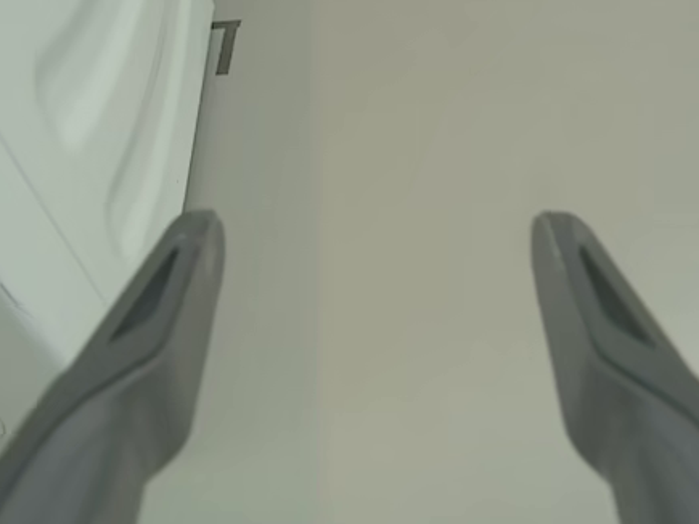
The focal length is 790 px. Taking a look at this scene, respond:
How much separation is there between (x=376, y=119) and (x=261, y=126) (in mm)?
94

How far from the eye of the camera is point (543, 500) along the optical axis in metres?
0.404

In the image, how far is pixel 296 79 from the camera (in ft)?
2.186

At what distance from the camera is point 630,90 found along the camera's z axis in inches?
23.61

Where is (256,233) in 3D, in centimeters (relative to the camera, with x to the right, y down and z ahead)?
(-6.9, -2.0, 55.4)

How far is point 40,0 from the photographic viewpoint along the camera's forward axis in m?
0.349

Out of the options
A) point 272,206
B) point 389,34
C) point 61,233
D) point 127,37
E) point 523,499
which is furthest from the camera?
point 389,34

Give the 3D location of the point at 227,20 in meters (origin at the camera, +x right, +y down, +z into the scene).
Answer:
(-0.121, -0.232, 0.744)

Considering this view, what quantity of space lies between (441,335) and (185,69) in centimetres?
29.2

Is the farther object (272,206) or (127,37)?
(272,206)

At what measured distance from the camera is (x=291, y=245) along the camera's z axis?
543mm

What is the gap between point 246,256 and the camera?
54.0 centimetres

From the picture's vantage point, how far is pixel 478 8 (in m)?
0.696

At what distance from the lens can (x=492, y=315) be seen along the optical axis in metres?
0.484

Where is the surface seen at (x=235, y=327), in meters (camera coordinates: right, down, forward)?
(-0.076, 0.041, 0.503)

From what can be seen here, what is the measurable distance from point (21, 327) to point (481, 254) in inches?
11.51

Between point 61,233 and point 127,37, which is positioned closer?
point 61,233

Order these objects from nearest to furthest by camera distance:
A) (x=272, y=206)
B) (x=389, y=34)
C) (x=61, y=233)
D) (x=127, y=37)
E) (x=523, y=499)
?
(x=61, y=233), (x=523, y=499), (x=127, y=37), (x=272, y=206), (x=389, y=34)

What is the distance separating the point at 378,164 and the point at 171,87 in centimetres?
16.0

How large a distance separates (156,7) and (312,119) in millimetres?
152

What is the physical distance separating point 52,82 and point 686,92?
17.89 inches

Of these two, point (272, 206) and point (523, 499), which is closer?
point (523, 499)

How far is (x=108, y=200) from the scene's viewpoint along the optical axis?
16.13 inches
